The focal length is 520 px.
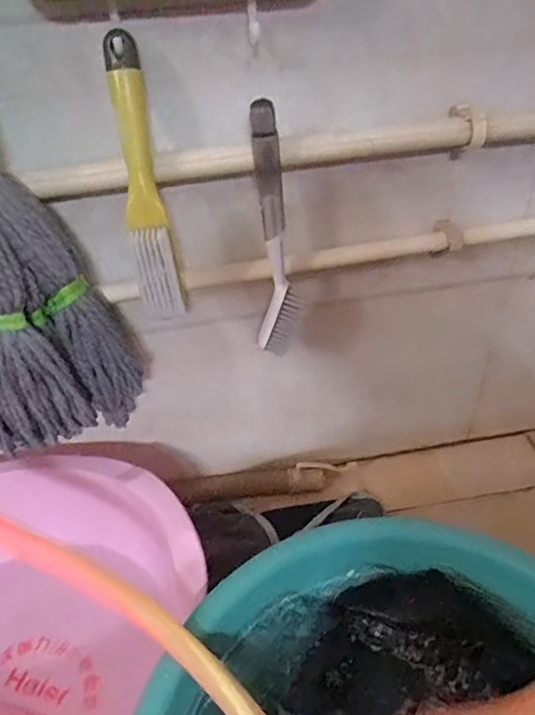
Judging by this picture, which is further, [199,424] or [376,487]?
[376,487]

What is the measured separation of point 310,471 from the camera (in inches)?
29.45

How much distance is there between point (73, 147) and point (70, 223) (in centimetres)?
6.9

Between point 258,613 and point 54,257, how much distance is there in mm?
362

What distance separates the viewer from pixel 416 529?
0.498 meters

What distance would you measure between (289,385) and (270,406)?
0.045 m

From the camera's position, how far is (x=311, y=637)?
46.6cm

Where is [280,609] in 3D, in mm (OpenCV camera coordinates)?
(12, 235, 486)

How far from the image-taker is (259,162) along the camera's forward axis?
45.3cm

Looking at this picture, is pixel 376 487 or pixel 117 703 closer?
pixel 117 703

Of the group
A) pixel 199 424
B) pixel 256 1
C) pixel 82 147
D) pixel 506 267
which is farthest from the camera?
pixel 199 424

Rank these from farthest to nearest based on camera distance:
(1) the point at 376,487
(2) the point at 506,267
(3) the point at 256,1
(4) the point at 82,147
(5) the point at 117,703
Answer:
(1) the point at 376,487 > (2) the point at 506,267 > (5) the point at 117,703 > (4) the point at 82,147 > (3) the point at 256,1

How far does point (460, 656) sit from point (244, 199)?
0.456m

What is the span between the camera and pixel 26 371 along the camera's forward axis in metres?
0.438

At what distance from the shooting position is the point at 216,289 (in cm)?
56.8

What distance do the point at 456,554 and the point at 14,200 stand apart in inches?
19.21

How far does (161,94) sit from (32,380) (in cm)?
26.6

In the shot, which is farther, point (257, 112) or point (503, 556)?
point (503, 556)

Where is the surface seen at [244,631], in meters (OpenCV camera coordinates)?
(-0.021, 0.245, 0.466)

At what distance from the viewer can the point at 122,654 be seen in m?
0.581

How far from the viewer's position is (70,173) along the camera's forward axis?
1.431 ft

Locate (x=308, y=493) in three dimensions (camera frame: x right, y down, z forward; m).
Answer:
(0.059, 0.196, 0.752)

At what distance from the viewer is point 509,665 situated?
43.1 cm
